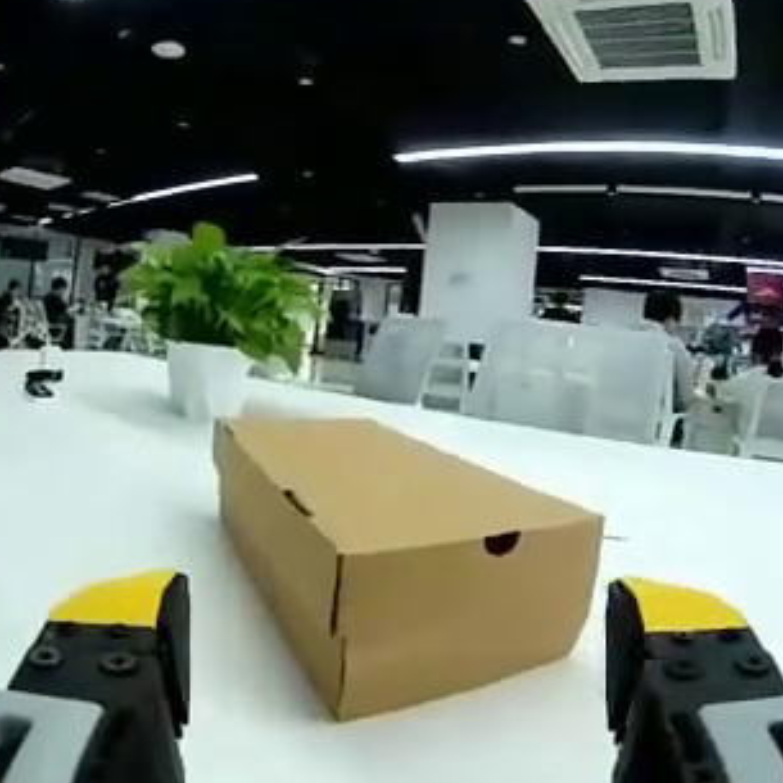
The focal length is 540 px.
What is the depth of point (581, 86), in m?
2.982
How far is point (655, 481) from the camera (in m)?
0.717
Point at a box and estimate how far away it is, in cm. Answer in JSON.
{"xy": [419, 576], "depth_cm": 21.7}
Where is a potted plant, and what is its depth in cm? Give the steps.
Position in the image: (224, 306)
Opposite edges: (163, 340), (307, 278)
Size in pixels = sqrt((307 - 163)^2 + (340 - 278)^2) = 157 px
Real size: about 27.3 cm
Depth = focal length * real size / size in pixels = 540 * 27.3 / 157 = 93.9 cm
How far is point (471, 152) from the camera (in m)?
4.104
